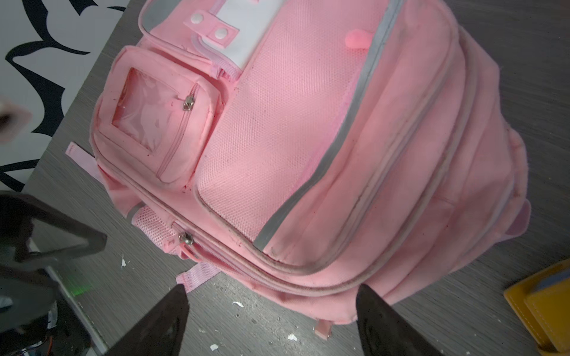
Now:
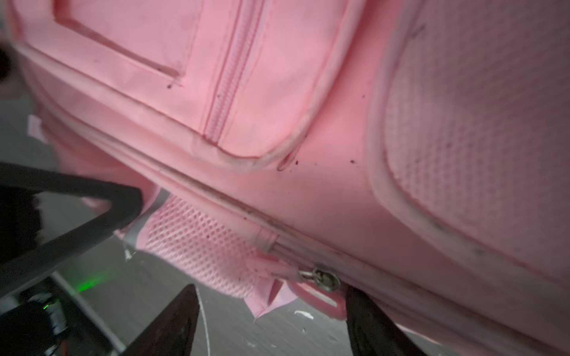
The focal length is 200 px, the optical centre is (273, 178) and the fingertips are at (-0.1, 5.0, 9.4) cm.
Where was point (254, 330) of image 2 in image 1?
[204, 318]
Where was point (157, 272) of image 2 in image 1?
[143, 277]
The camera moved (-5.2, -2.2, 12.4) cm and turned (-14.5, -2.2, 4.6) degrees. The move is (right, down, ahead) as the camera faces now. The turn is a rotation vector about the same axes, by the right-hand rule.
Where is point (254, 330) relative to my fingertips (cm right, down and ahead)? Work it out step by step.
Match in image 1: (204, 318)
Lens distortion: small
Without the rotation = (204, 318) rotated by (14.5, 2.2, -4.6) degrees = (229, 256)
Disparity in y = 256 - 330 = -74 px
Pixels from centre = 256 - 178 = 78 px
Depth = (focal length * move down - pixels from centre * move ahead) / disparity = (200 * (-2.2) - 78 * 12.4) / (-74) = (-440 - 967.2) / (-74) = -1407.2 / (-74) = 19.0 cm
Right of the camera ≈ -1.8 cm
Down from the camera ≈ 13.5 cm
Offset = (right, down, depth) - fingertips = (-1.8, 13.5, 19.0) - (-0.1, 5.0, 9.4) = (-1.7, 8.5, 9.6) cm
Between the fingers? no
